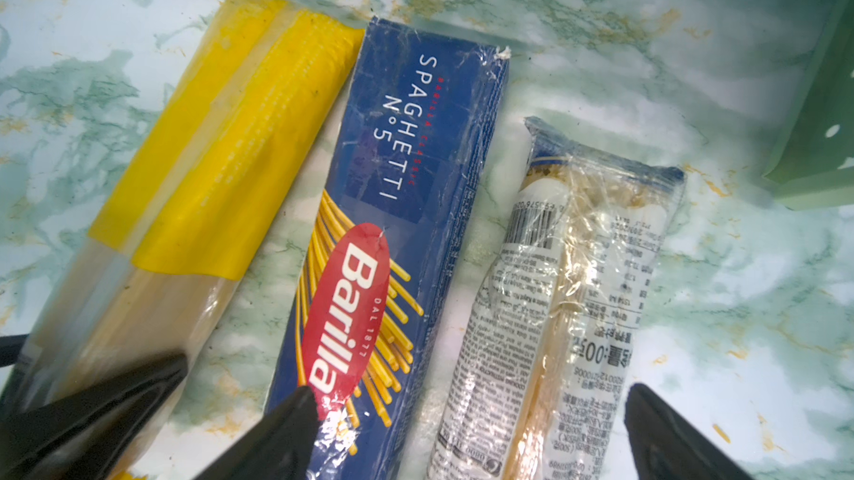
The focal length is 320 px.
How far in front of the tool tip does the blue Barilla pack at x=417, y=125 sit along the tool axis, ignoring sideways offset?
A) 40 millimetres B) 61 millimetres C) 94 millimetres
C)

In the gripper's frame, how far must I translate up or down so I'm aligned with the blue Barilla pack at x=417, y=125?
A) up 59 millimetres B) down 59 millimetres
A)

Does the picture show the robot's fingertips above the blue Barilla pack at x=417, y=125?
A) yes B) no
B)

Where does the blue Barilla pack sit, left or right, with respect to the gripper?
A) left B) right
A)

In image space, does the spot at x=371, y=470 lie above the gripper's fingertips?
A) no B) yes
A)

